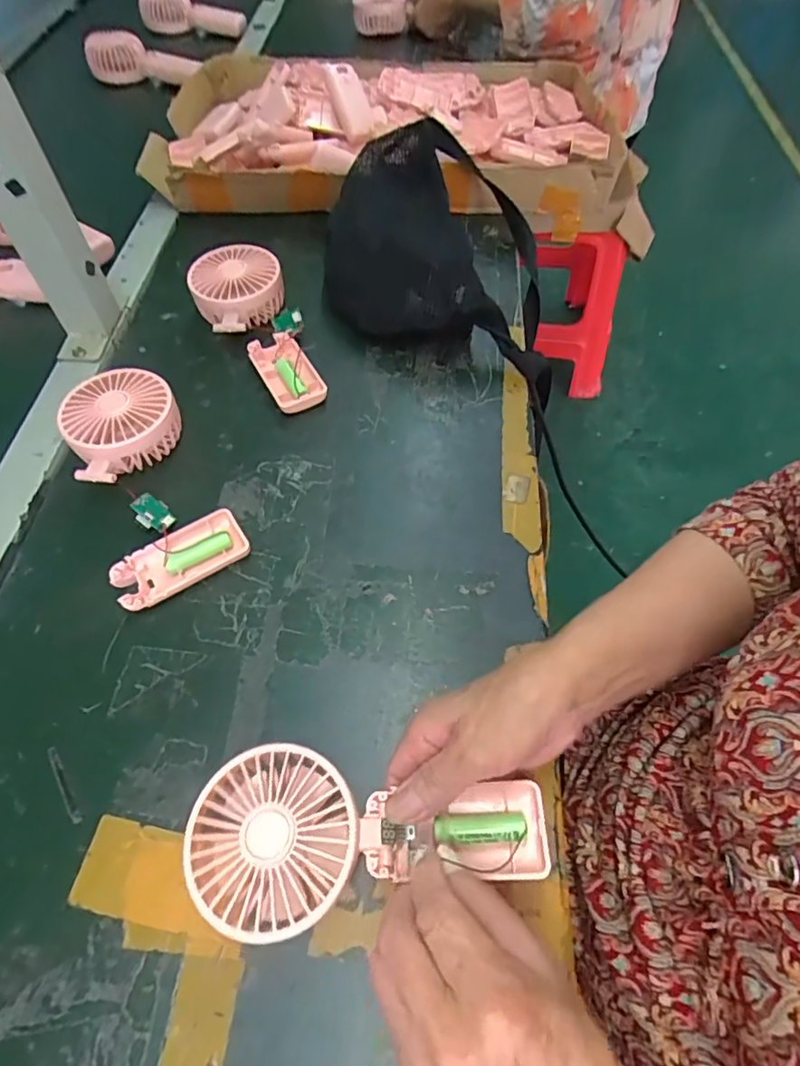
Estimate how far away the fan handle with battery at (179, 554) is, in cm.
40.5
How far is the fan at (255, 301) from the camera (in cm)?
52.4
